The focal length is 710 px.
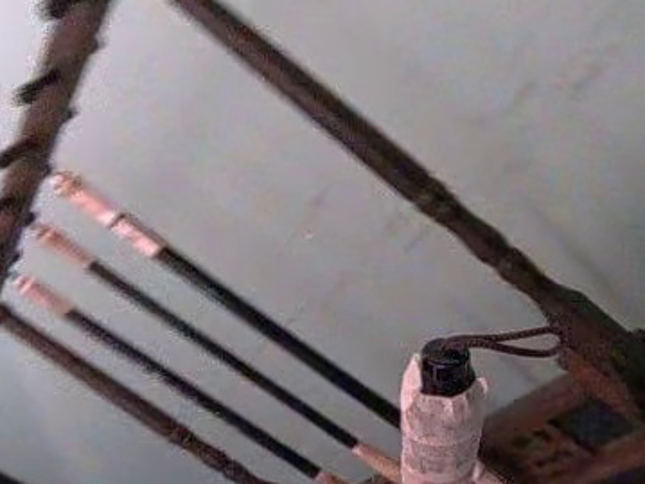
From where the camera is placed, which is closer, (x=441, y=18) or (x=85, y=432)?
(x=441, y=18)

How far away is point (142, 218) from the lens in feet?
1.67

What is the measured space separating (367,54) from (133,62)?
140 millimetres

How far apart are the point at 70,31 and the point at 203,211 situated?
222mm

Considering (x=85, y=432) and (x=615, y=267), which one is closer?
(x=615, y=267)

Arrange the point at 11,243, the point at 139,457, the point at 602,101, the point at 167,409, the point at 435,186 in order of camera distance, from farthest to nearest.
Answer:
the point at 139,457 > the point at 167,409 > the point at 11,243 > the point at 602,101 > the point at 435,186

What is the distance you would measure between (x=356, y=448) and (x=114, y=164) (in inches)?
9.90

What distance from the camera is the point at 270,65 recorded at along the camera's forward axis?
24.2 cm

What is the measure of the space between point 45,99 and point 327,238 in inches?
8.04

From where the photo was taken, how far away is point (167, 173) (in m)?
0.47

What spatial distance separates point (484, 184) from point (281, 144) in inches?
4.65

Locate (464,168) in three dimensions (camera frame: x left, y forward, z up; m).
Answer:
(-0.076, 0.379, 0.039)

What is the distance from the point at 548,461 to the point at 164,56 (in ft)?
0.96

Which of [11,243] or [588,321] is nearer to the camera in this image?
[588,321]

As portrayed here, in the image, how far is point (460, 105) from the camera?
355 mm

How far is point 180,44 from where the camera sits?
39.6cm

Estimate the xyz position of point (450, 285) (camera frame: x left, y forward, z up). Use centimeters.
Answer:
(-8.0, 44.0, -2.7)

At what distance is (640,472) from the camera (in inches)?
14.07

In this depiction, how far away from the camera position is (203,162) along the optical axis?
1.472 ft

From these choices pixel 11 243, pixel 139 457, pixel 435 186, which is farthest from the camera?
pixel 139 457

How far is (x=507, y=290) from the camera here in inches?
16.66

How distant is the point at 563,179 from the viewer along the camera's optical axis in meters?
0.36

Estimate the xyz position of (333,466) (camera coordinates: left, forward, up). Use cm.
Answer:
(-1.0, 65.0, -21.1)
